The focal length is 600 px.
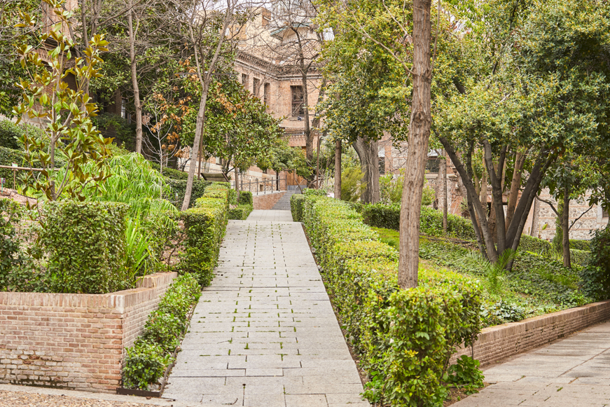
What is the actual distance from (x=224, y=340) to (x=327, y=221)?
4.82 metres

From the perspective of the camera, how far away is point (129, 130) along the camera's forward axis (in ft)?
89.3

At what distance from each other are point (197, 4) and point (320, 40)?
5865 millimetres

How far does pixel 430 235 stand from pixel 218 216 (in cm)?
1036

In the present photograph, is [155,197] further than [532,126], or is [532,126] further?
[532,126]

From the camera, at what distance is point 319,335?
26.8ft

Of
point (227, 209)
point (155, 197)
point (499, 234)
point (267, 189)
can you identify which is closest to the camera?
point (155, 197)

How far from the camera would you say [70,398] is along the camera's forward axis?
5.72 m

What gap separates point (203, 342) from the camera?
7776 millimetres

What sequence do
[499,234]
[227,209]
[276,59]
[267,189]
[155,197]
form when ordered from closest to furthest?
1. [155,197]
2. [499,234]
3. [227,209]
4. [276,59]
5. [267,189]

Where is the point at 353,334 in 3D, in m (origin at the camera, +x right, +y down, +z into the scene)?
(0.61, 1.66, 7.58)

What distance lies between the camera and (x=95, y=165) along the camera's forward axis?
900 centimetres

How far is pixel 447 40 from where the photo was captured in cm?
1410

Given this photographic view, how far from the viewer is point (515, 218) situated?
49.5 feet

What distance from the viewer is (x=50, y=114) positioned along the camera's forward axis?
8451 millimetres

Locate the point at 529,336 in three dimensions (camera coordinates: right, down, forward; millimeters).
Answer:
(3610, 2137, 9544)

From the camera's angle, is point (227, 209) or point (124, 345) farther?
point (227, 209)

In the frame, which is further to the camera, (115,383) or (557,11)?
(557,11)

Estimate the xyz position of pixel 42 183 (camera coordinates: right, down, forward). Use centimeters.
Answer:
(-352, -26, 819)

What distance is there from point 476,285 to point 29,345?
15.2 ft

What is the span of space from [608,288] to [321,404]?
36.3 feet

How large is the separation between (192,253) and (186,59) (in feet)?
42.2

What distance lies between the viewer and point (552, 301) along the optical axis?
12.5 meters
